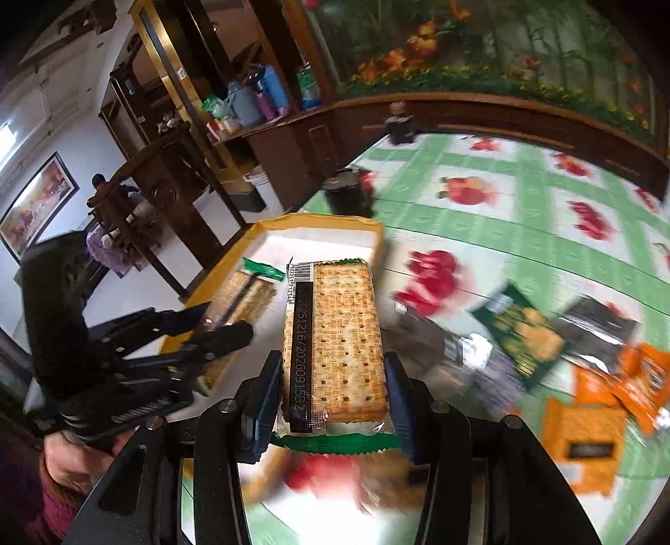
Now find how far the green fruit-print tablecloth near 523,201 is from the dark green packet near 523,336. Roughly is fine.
Somewhere around 229 mm.
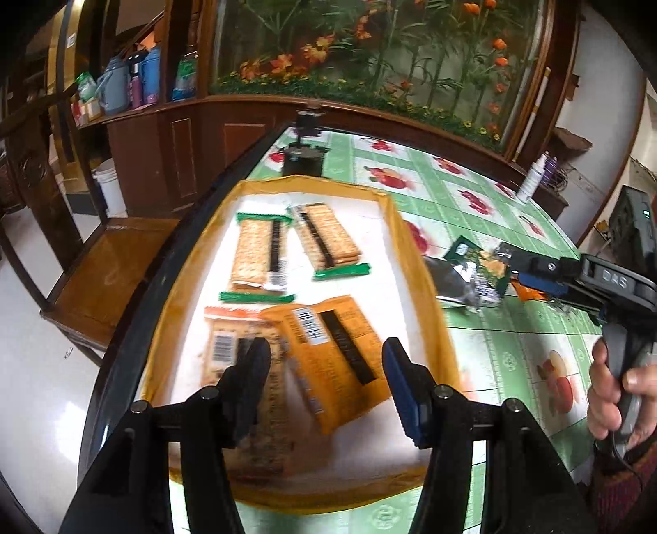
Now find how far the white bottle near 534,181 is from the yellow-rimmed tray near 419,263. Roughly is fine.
Somewhere around 692 mm.
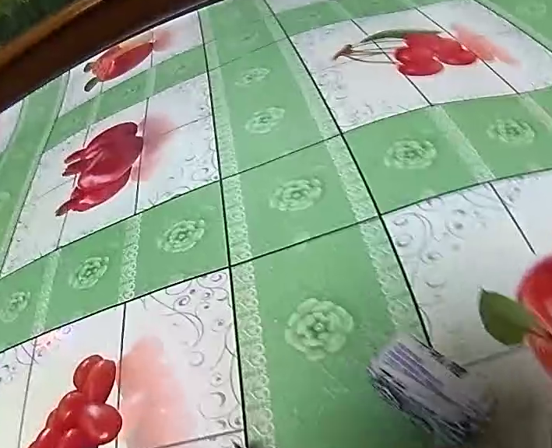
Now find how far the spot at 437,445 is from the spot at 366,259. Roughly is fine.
Somewhere around 71 mm.
